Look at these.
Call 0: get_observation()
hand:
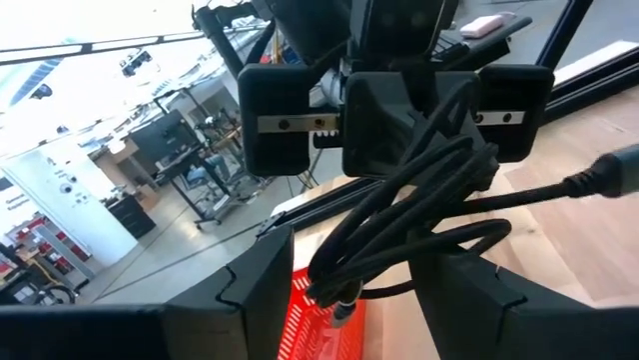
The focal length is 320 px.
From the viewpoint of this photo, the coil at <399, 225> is 0.09m away.
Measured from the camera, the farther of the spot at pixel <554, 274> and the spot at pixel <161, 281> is the spot at pixel <161, 281>.
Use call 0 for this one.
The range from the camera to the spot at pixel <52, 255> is 4.26m.
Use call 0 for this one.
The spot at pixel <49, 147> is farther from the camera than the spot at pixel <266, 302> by 4.33m.
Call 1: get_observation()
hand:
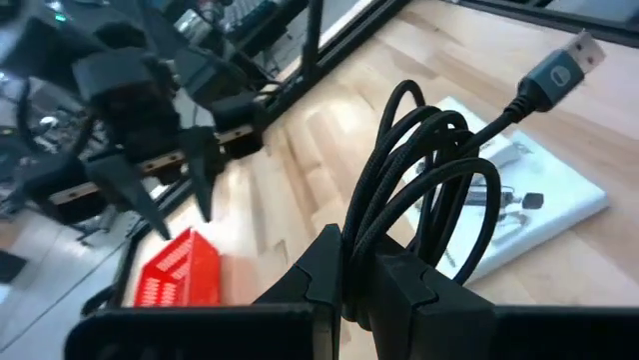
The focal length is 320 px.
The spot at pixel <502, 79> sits 0.32m from the camera.
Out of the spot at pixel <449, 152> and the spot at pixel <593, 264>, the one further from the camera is the spot at pixel <593, 264>.
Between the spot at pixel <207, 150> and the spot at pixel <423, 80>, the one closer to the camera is the spot at pixel <207, 150>.
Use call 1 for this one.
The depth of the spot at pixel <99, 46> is 0.27m.
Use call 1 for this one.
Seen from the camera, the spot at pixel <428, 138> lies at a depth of 0.10m.
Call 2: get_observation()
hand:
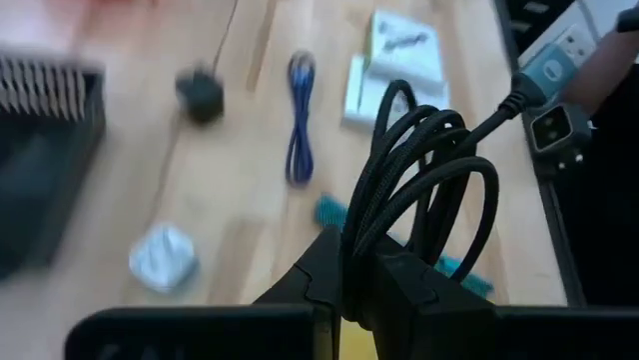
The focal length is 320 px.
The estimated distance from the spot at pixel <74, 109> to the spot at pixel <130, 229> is 0.11m.
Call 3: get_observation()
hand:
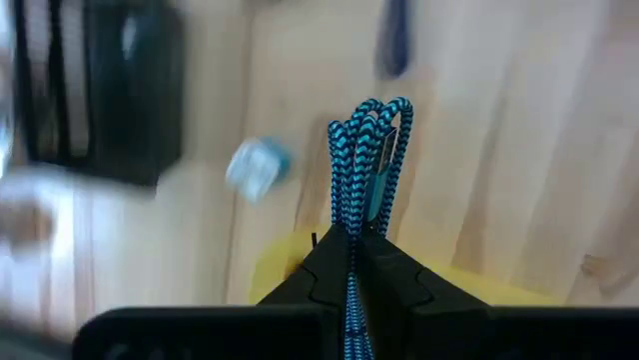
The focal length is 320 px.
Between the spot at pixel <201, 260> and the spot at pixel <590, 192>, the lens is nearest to the spot at pixel <590, 192>.
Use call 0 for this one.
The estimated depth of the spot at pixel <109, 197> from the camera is 4.74m.
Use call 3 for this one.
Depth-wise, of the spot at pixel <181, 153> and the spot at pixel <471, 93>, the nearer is the spot at pixel <471, 93>.
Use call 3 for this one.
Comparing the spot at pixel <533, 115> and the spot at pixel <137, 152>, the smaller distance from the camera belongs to the spot at pixel <533, 115>.
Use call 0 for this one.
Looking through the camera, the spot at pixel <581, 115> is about 0.44m away.
